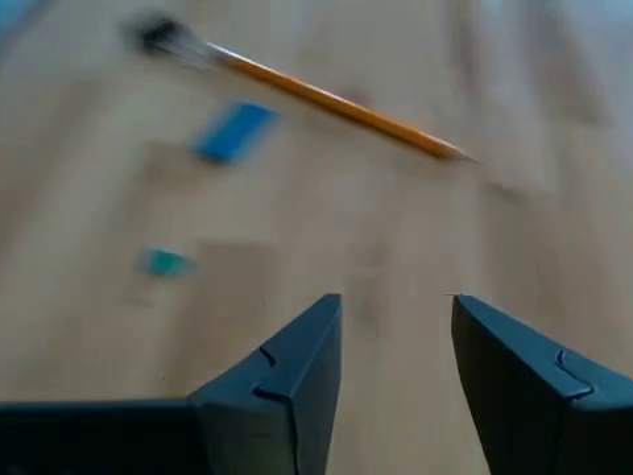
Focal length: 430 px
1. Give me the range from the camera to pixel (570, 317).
~16.4 cm
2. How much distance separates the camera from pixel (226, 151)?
~23.2 cm
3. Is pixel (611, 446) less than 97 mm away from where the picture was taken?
yes
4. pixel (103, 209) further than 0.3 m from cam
no
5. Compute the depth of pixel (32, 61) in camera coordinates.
~30.1 cm
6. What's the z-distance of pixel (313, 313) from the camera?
~9.1 cm
